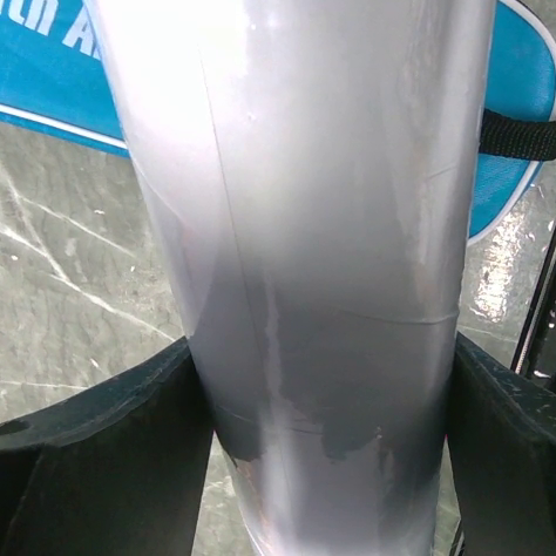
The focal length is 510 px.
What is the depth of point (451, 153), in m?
0.073
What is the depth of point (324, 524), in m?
0.116
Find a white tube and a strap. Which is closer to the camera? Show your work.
White tube: at (299, 97), depth ≈ 6.3 cm
Strap: at (513, 139), depth ≈ 19.0 cm
Depths: 6.3 < 19.0
Closer: white tube
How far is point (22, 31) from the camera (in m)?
0.198
